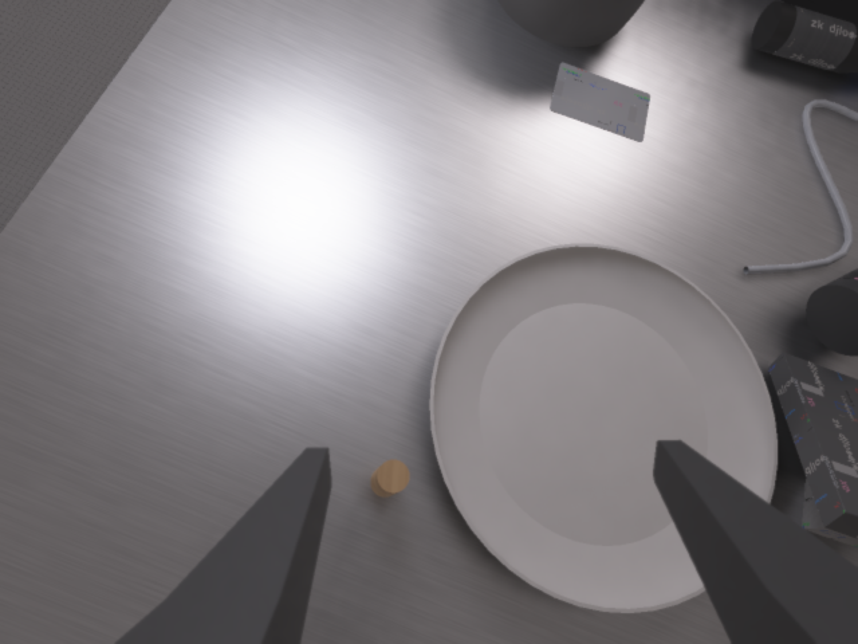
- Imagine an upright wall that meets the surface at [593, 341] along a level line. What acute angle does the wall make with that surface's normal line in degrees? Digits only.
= 0
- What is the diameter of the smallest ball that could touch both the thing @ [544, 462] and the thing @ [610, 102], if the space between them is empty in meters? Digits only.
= 0.125
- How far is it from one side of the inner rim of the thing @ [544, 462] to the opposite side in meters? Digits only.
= 0.247
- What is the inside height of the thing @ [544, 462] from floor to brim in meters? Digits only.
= 0.022
